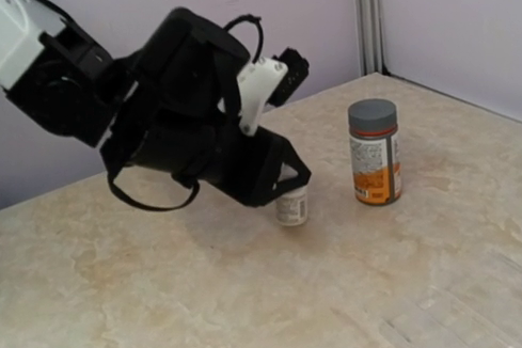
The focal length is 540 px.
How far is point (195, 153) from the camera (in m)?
0.428
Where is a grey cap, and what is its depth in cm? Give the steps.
Pixel: (369, 116)
Edge pixels: (348, 115), (396, 115)
Size in the image = 396 - 348 = 48 px
True size ≈ 4.9 cm
Distance = focal length × true size / size in the image = 540 × 4.9 / 48 = 55.1 cm
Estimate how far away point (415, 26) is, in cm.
90.7
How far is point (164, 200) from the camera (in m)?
0.650
